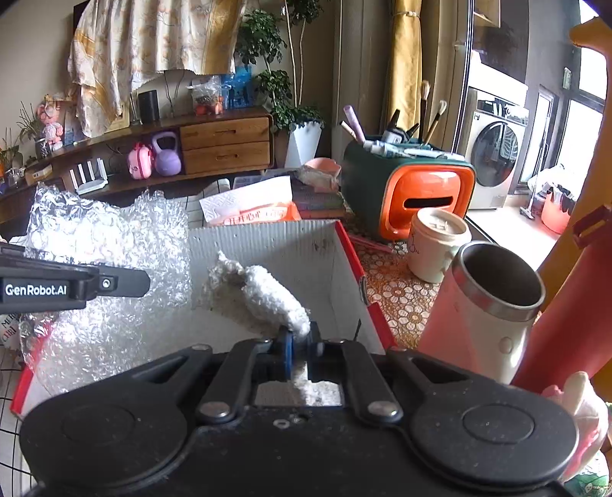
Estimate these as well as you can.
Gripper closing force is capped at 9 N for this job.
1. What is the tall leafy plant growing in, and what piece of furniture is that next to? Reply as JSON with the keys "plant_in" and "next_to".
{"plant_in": "white pot", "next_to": "wooden cabinet"}
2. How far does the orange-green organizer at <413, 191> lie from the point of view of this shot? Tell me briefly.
The orange-green organizer at <413, 191> sits about 37.1 centimetres away.
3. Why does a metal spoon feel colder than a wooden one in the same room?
Metal conducts heat away from your hand faster than wood does.
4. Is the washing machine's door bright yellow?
No, the washing machine's door is dark.
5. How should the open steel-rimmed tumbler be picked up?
Grip its sides and keep it upright.
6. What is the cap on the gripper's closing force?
9 N.
